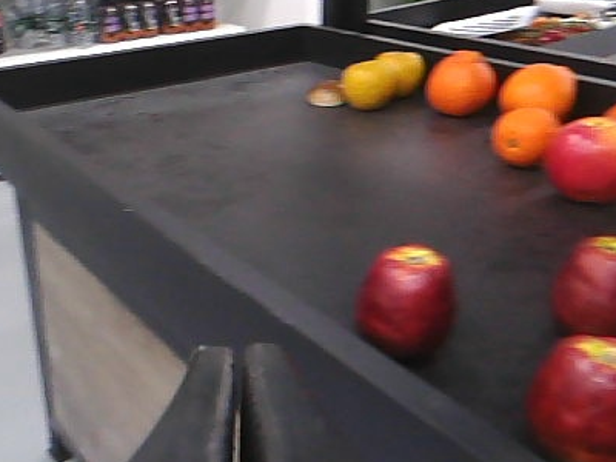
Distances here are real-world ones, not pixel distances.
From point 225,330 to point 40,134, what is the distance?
444 millimetres

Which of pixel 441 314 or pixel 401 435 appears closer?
pixel 401 435

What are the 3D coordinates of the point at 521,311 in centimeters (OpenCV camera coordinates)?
(17.7, 6.8, 66.7)

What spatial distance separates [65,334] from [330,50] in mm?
748

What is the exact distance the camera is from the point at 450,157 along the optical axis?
1022mm

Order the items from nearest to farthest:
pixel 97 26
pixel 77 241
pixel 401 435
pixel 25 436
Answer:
pixel 401 435
pixel 77 241
pixel 25 436
pixel 97 26

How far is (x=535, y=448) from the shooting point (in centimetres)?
51.0

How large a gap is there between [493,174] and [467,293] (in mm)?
314

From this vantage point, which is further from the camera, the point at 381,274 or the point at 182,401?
the point at 381,274

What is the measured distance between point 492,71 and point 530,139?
0.818 feet

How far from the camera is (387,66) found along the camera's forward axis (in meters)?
1.236

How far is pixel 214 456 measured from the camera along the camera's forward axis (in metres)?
0.085

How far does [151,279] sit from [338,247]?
0.197 m

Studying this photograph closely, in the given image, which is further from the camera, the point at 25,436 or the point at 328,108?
the point at 25,436

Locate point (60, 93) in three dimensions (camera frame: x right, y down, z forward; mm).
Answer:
(-424, -237, 1273)

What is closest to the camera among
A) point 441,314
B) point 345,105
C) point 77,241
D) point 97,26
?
point 441,314

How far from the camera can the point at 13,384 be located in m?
1.681

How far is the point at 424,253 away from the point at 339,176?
1.264ft

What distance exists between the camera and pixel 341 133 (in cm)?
112.1

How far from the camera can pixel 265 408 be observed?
0.315 ft

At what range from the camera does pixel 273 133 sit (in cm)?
112.2

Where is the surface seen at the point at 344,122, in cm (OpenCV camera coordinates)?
(5.4, -16.7, 117.6)

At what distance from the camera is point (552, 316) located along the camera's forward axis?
662mm
